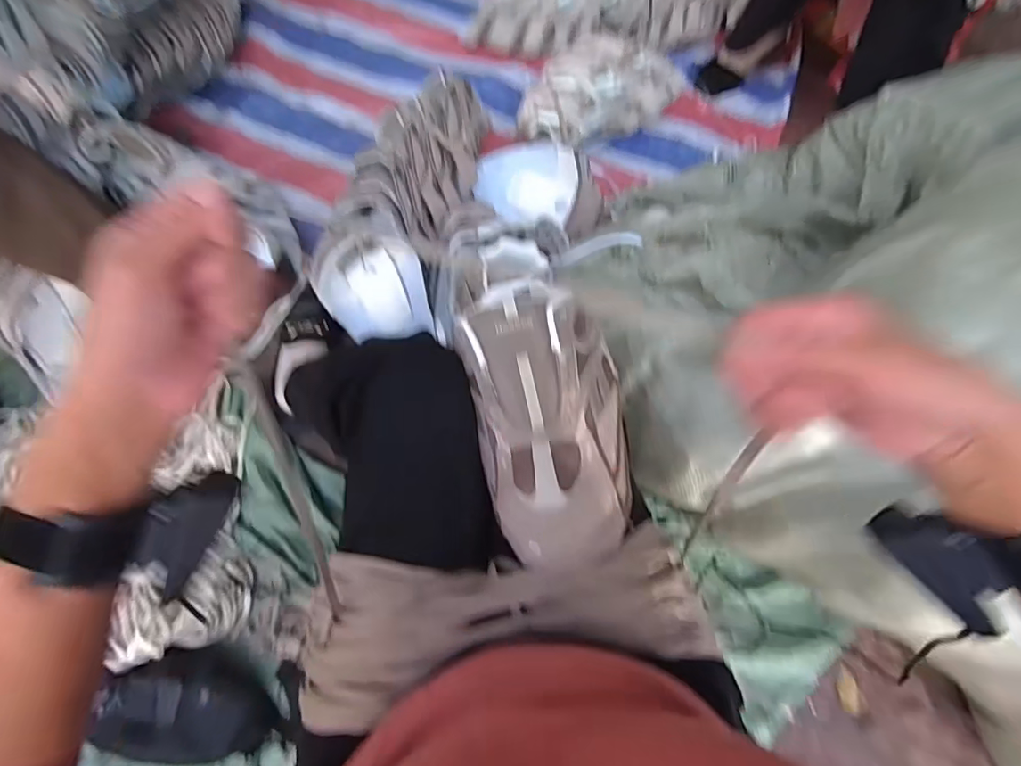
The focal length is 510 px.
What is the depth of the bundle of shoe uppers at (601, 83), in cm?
98.8
